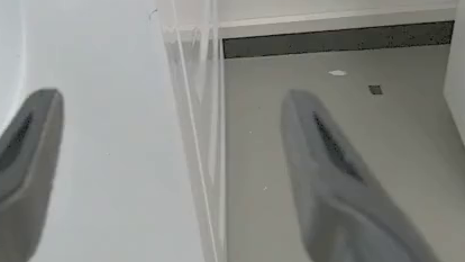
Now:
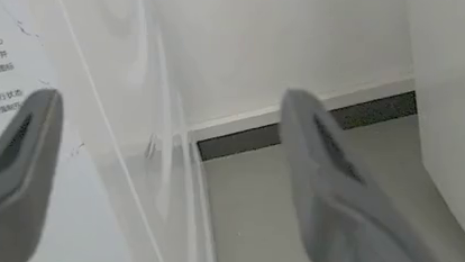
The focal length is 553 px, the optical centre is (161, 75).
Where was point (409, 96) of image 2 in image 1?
[446, 25]
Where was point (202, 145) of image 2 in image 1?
[227, 43]
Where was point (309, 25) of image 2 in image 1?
out of view
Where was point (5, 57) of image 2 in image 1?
out of view
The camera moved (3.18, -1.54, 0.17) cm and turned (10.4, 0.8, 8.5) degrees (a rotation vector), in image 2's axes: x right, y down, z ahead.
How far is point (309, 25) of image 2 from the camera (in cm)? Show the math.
In image 1: out of view, so can't triangulate
Depth by eye ≈ 81.0 cm
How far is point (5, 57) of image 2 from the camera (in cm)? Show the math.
In image 1: out of view, so can't triangulate
Depth by eye ≈ 25.0 cm
